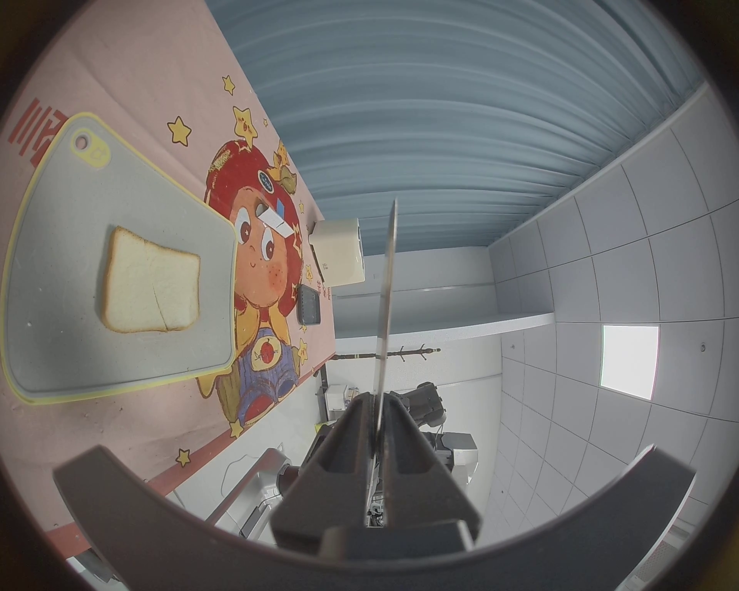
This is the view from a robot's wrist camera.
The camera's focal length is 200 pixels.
How far off is pixel (x=303, y=168) from whoever took this picture (centimeters)? Round it.
approximately 112 centimetres
How far off is pixel (x=253, y=389) from whoever took this picture (centimeters)? Round it.
approximately 27 centimetres
How far off is pixel (x=386, y=176) from whoever took this picture (centimeters)? Round it.
approximately 128 centimetres
How far off is pixel (x=355, y=247) from whoever took this picture (centimeters)? Round it.
approximately 64 centimetres
How far off is pixel (x=488, y=306) from whoever took this picture (centimeters)? Round it.
approximately 285 centimetres
How far off is pixel (x=229, y=261) from whoever took this picture (centimeters)? Round it.
approximately 24 centimetres
